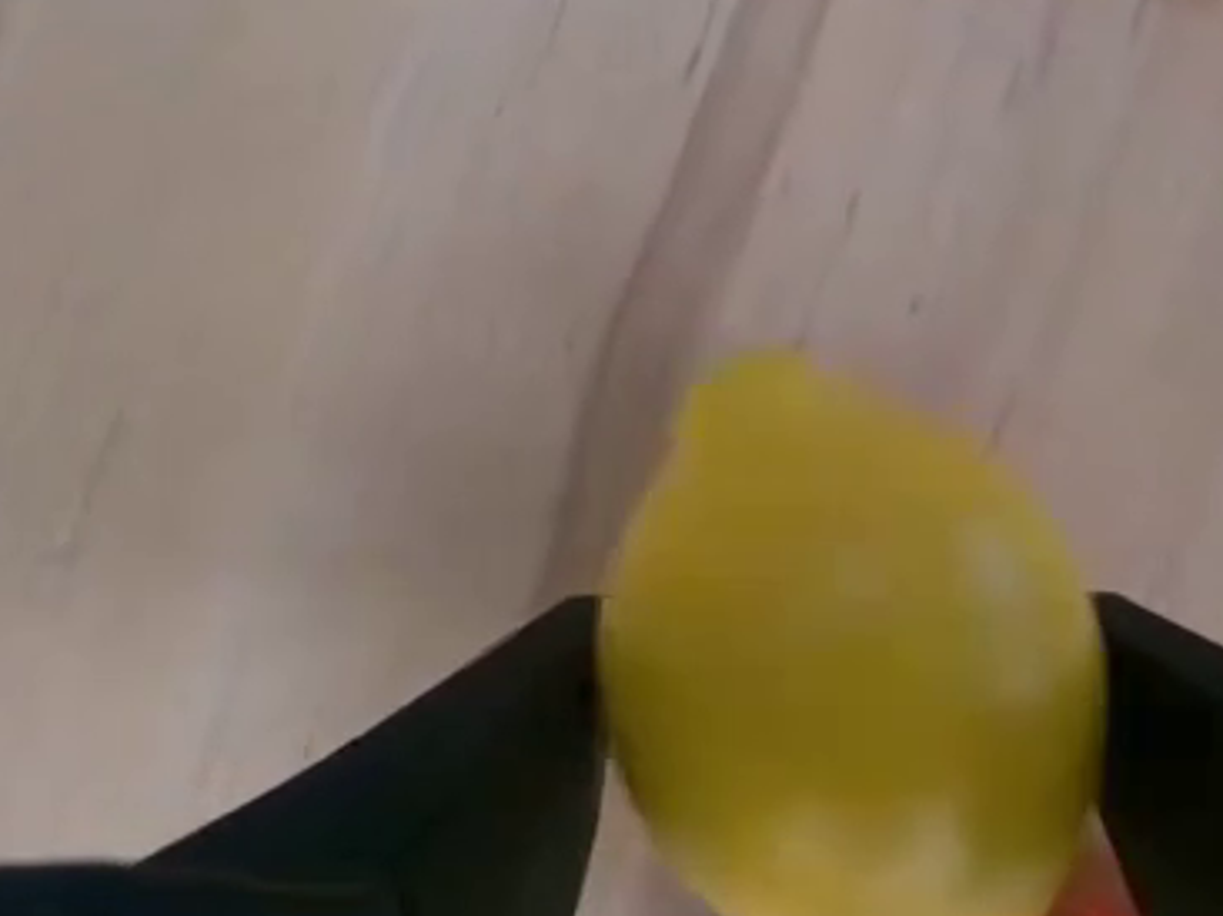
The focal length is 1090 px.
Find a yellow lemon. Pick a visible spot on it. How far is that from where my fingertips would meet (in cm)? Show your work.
Where the fingertips would meet: pixel (854, 643), depth ~ 10.9 cm
Yellow lemon: pixel (847, 630), depth ~ 8.4 cm
Forward = object depth - fingertip depth = 8.4 - 10.9 = -2.5 cm
Right of the fingertips ~ -0.3 cm
Down from the fingertips ~ -0.5 cm
Total distance = sqrt(forward**2 + right**2 + down**2) = sqrt((-2.5)**2 + (-0.3)**2 + (-0.5)**2) = 2.6 cm
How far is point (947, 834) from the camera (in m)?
0.084
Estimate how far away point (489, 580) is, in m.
0.115
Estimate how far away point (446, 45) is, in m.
0.115
